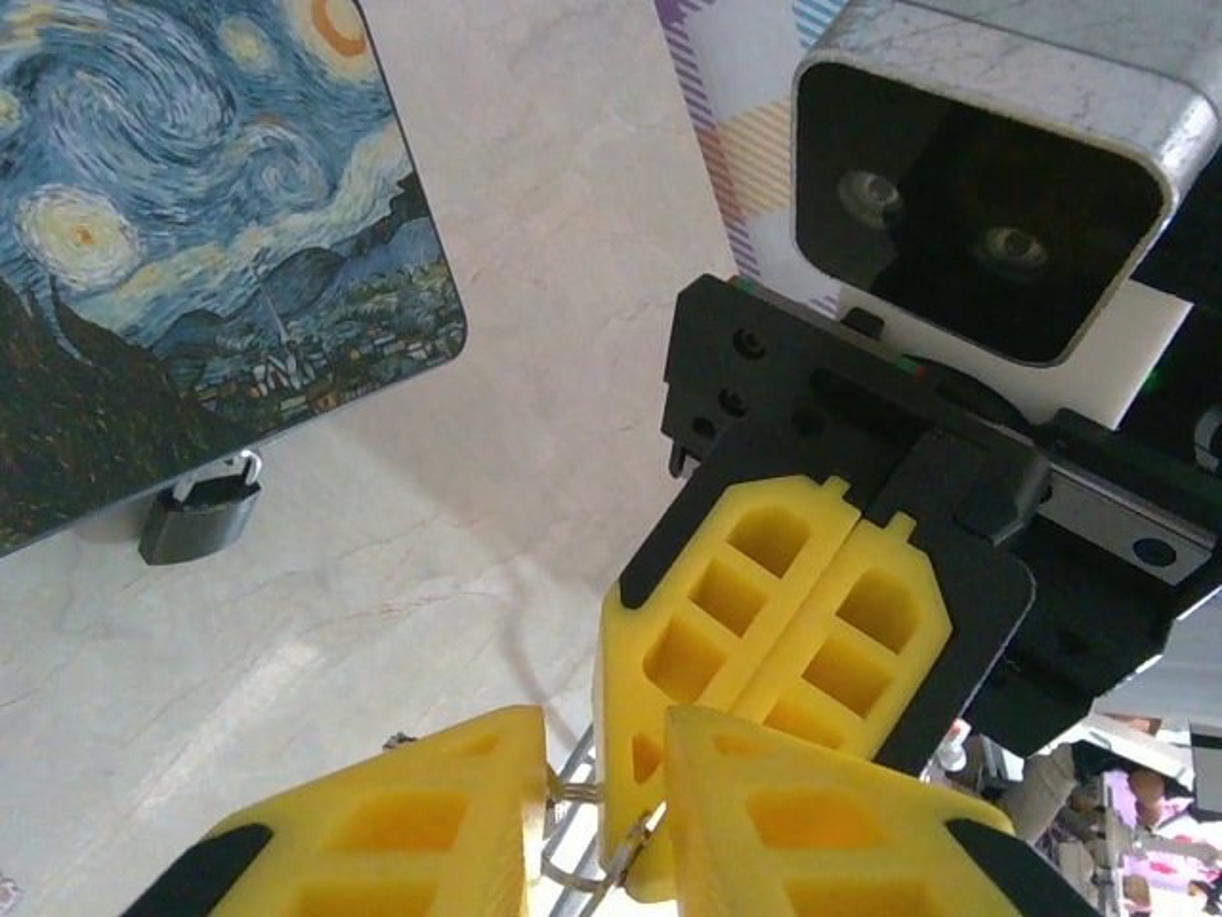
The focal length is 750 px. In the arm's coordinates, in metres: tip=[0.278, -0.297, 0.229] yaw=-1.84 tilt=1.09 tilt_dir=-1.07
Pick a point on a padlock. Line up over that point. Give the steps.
Padlock: pixel (197, 516)
Where the gripper would land: (12, 678)
Error right in the image ≈ 0.032 m
Error up in the image ≈ 0.048 m
Image right, in the arm's axes = (cos(yaw), sin(yaw)) = (cos(-1.84), sin(-1.84)) = (-0.266, -0.964)
Image up, in the arm's axes = (-sin(yaw), cos(yaw)) = (0.964, -0.266)
Move = error right · image right + error up · image up = 0.032 · (-0.266, -0.964) + 0.048 · (0.964, -0.266) = (0.038, -0.044) m
New position = tip + move = (0.278, -0.297) + (0.038, -0.044) = (0.316, -0.341) m
Length of the move = √(0.038² + (-0.044)²) = 0.058 m
Already lined up (within 0.02 m)? 0.058 ≥ 0.02, so no
